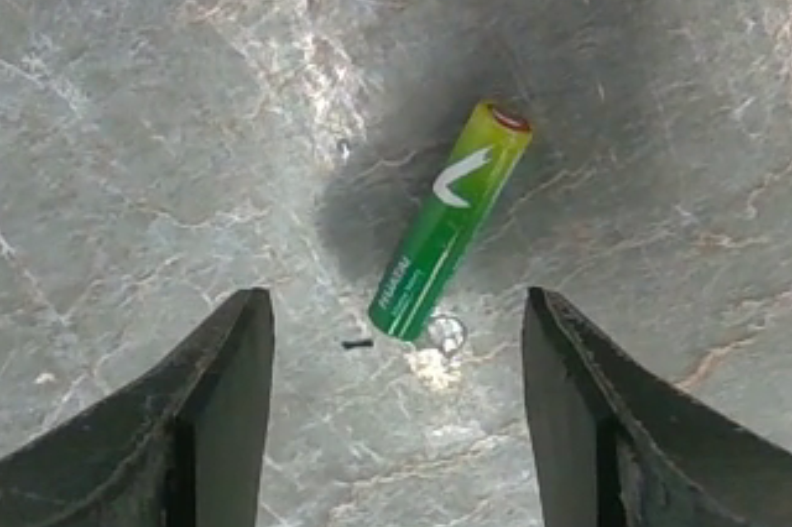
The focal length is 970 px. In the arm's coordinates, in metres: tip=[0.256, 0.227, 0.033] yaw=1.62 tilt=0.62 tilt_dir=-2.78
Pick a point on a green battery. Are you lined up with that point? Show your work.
Green battery: at (493, 142)
Going straight down, the gripper lands at: (411, 284)
Error right in the image ≈ 0.013 m
Error up in the image ≈ 0.024 m
Image right, in the arm's axes = (cos(yaw), sin(yaw)) = (cos(1.62), sin(1.62)) = (-0.049, 0.999)
Image up, in the arm's axes = (-sin(yaw), cos(yaw)) = (-0.999, -0.049)
Move = error right × image right + error up × image up = 0.013 × (-0.049, 0.999) + 0.024 × (-0.999, -0.049) = (-0.025, 0.012) m
Goal = tip + move = (0.256, 0.227) + (-0.025, 0.012) = (0.231, 0.239) m
Distance to move = √((-0.025)² + 0.012²) = 0.028 m
Lined up (within 0.02 m)? 0.028 ≥ 0.02, so no
